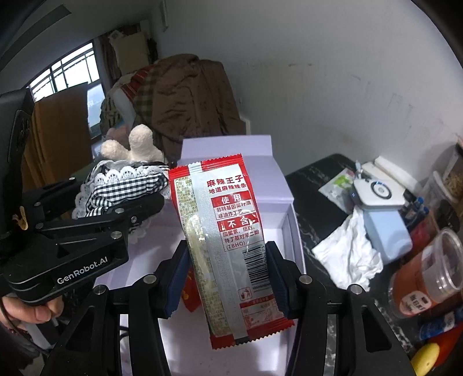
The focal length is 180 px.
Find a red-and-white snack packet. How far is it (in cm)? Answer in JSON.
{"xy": [213, 195], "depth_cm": 12.2}
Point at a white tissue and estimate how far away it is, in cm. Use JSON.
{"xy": [346, 253], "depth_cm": 19.6}
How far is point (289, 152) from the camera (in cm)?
57.7
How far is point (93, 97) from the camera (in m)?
2.461
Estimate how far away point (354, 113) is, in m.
0.297
